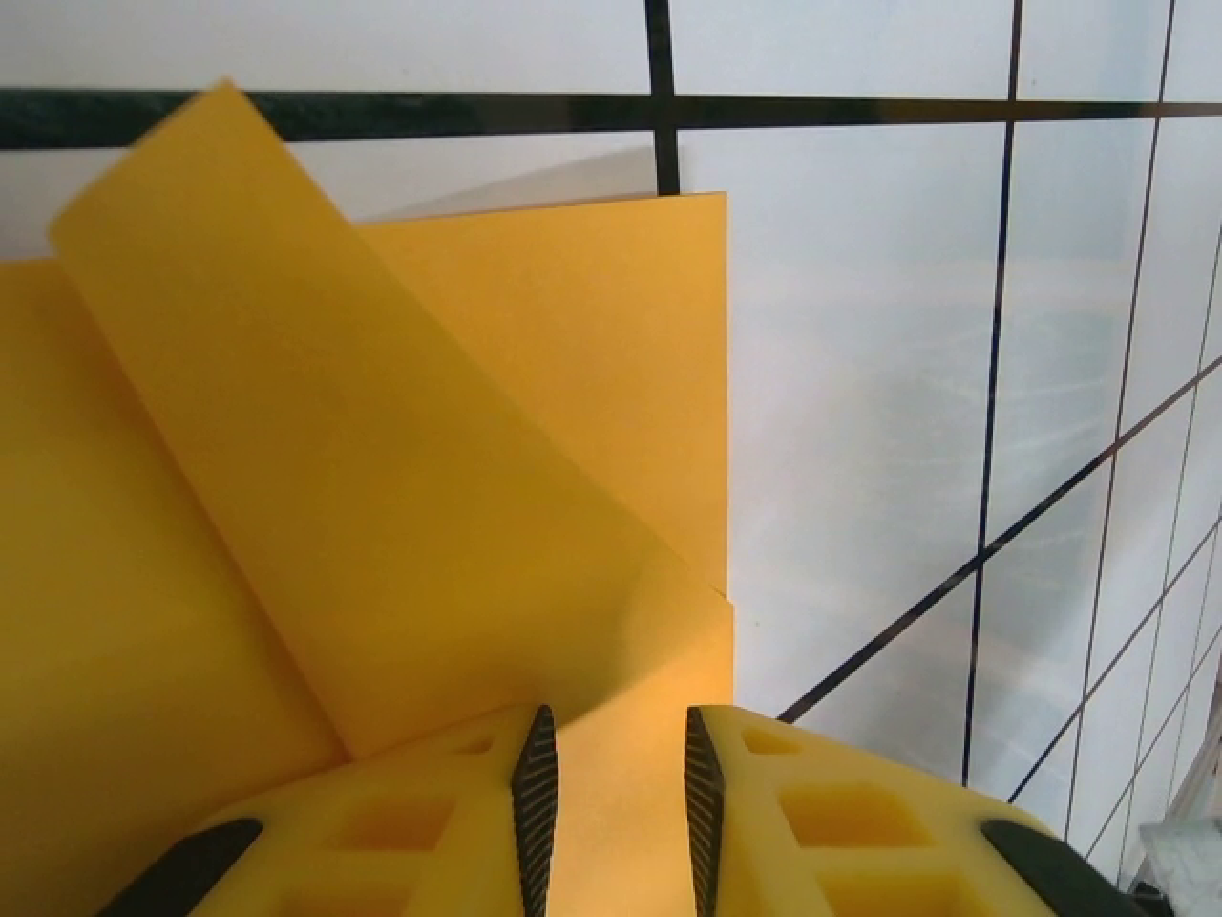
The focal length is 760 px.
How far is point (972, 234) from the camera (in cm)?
14.9
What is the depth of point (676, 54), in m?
0.090
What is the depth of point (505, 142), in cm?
7.7
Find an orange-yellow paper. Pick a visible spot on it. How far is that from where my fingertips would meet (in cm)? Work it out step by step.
Where the fingertips would meet: pixel (618, 738), depth ≈ 9.4 cm
Orange-yellow paper: pixel (440, 568), depth ≈ 7.7 cm
Forward = object depth − fingertip depth = 7.7 − 9.4 = -1.7 cm
Right of the fingertips ≈ -1.8 cm
Down from the fingertips ≈ -2.3 cm
Straight-line distance = √(forward² + right² + down²) = √((-1.7)² + (-1.8)² + (-2.3)²) = 3.4 cm
